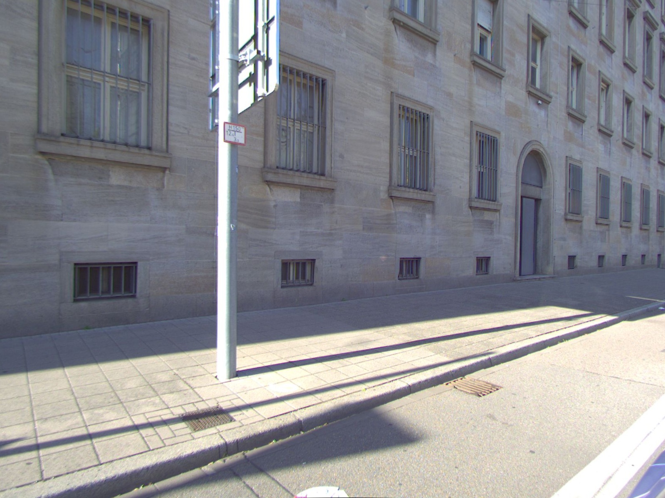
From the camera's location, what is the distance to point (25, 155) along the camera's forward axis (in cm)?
552

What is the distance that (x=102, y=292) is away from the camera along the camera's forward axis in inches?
246

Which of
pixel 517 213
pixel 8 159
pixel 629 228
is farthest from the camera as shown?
pixel 629 228

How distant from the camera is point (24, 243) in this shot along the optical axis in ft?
18.2

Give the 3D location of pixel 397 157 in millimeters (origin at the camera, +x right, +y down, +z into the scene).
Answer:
(1567, -2104, 9800)

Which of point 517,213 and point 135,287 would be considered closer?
point 135,287

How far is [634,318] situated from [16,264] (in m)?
11.0

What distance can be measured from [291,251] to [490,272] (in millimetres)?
7337

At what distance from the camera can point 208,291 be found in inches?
277

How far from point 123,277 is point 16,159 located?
199cm

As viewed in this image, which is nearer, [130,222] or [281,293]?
[130,222]

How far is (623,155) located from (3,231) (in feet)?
78.2

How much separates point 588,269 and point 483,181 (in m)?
8.02

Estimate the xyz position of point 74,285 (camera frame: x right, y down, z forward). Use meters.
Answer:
(-3.67, 0.50, 6.01)

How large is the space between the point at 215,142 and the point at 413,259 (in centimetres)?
579

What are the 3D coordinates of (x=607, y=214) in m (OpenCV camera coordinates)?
(12.53, -1.52, 18.36)

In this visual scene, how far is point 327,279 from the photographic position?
866cm

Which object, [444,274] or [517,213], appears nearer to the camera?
[444,274]

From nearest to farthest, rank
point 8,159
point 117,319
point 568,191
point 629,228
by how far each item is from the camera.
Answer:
point 8,159
point 117,319
point 568,191
point 629,228

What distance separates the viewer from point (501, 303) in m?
9.04

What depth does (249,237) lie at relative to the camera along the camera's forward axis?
7543 millimetres

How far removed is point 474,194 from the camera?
11.8 m

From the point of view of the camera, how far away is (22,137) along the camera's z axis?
549 centimetres
